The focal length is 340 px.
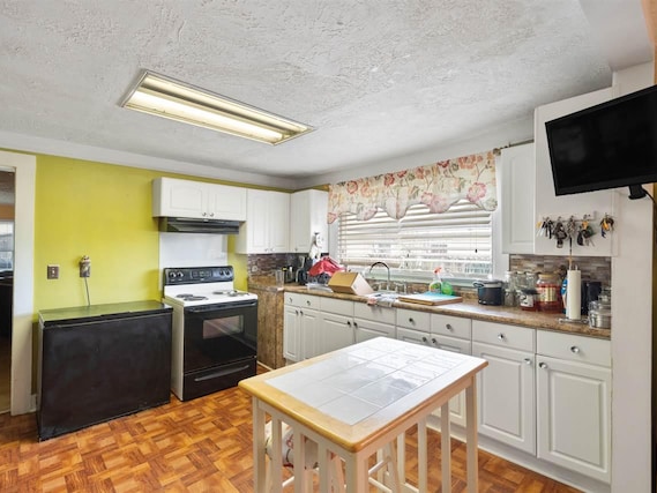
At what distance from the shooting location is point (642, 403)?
1577 millimetres

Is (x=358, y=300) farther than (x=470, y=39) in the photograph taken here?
Yes

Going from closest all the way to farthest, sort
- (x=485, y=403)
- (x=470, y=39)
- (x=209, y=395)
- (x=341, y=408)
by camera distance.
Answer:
(x=341, y=408) < (x=470, y=39) < (x=485, y=403) < (x=209, y=395)

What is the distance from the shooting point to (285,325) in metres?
3.62

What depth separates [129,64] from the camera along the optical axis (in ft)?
5.49

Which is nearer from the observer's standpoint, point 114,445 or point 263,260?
point 114,445

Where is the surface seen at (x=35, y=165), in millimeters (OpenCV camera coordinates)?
(-2353, -648, 2788)

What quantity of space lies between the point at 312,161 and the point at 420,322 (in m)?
1.95

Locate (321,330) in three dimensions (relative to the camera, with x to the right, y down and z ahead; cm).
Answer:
(-6, 79, 323)

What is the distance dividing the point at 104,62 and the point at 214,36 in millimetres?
628

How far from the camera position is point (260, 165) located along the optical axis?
373 centimetres

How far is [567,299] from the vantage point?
197 centimetres

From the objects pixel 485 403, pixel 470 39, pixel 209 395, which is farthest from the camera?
pixel 209 395

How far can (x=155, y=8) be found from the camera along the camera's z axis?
4.25 feet

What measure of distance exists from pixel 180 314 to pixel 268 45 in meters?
2.36

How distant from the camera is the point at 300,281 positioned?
3956 millimetres

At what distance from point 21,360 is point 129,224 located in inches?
53.3

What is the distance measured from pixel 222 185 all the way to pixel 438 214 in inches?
87.7

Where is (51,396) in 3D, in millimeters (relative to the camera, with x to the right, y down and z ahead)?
(-1942, 1053, 2435)

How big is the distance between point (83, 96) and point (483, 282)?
2934mm

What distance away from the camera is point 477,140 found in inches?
108

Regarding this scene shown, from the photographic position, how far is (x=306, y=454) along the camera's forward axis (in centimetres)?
121

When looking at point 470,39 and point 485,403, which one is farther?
point 485,403
